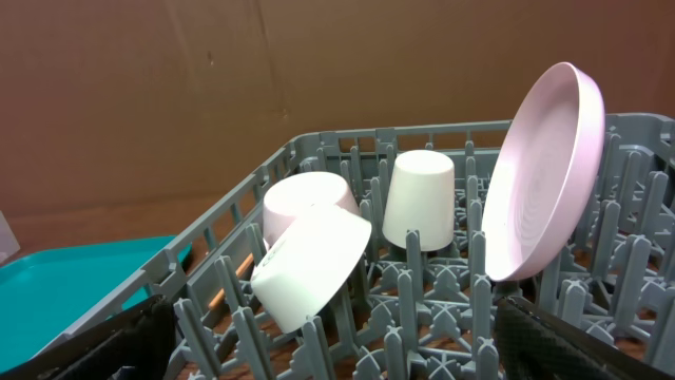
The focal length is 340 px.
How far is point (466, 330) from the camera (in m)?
0.287
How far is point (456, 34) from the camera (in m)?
0.507
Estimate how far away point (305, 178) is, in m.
0.408
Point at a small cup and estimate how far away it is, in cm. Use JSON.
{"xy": [420, 201], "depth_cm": 32.1}
